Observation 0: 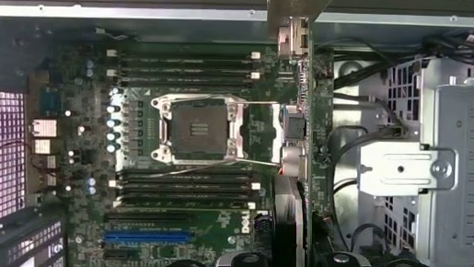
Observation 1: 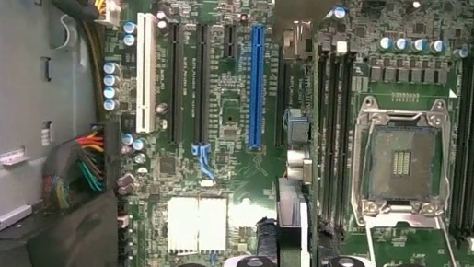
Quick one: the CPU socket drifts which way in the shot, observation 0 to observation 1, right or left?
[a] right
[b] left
[a] right
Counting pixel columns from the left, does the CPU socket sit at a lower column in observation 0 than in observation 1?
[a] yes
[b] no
[a] yes
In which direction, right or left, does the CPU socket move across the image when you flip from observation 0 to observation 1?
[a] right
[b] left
[a] right
